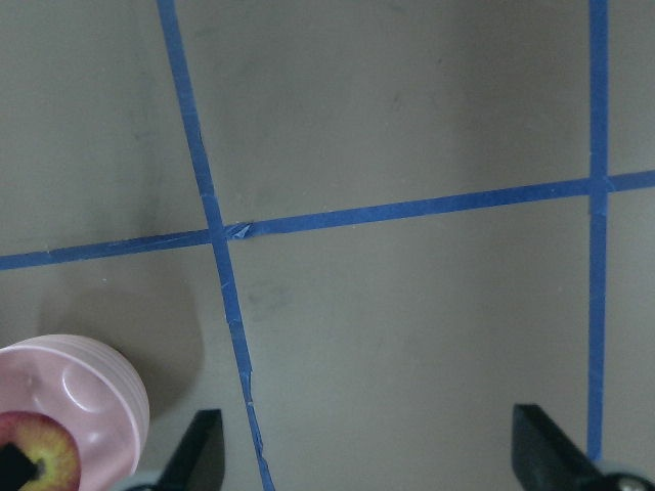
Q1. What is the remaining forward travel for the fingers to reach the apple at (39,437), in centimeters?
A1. Roughly 11.1cm

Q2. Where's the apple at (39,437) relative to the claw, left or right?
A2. Left

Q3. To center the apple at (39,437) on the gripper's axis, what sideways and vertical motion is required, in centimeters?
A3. Left 18.5cm and down 6.7cm

